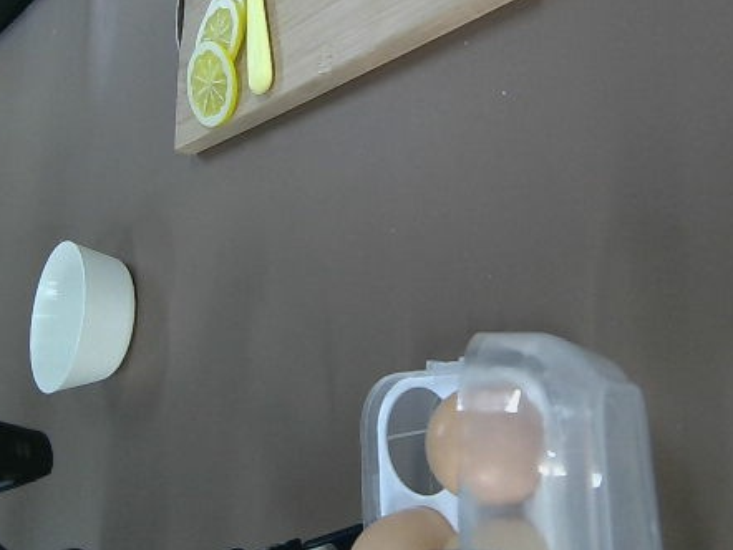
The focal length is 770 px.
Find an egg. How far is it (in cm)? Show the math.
Location: (392, 547)
Edge pixels: (354, 543), (445, 543)
Size in pixels = 445 - 354 = 91 px
True size ≈ 3.3 cm
Depth = focal length * true size / size in pixels = 770 * 3.3 / 91 = 27.9 cm
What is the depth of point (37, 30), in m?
0.975
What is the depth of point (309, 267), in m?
0.443
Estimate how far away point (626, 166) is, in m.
0.297
